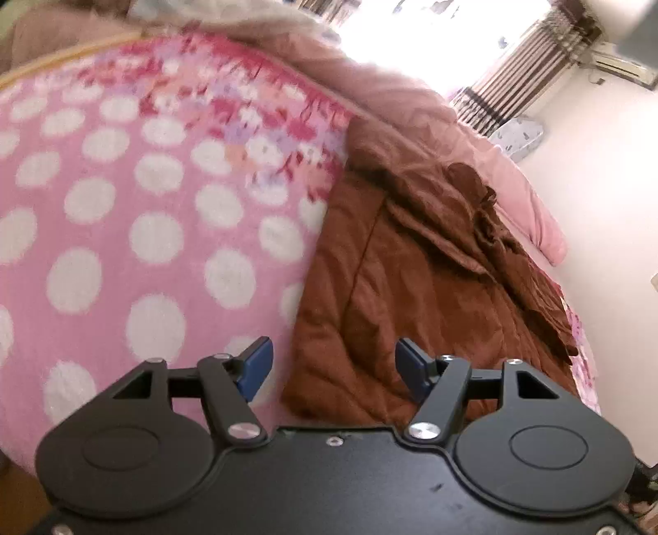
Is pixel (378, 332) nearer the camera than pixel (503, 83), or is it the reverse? Pixel (378, 332)
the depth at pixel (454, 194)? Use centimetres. Roughly 46.0 cm
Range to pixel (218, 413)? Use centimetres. Roughly 6.5 cm
